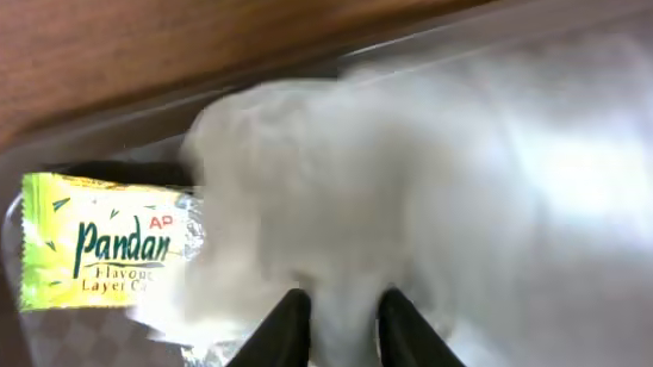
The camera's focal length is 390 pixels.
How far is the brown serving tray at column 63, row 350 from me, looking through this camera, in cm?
17.8 cm
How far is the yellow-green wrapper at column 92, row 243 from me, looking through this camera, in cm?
15.7 cm
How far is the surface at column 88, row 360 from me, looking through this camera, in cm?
17.8 cm
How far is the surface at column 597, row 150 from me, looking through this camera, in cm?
16.8 cm
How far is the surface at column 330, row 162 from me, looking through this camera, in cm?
16.2 cm
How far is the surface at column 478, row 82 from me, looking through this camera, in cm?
16.8 cm
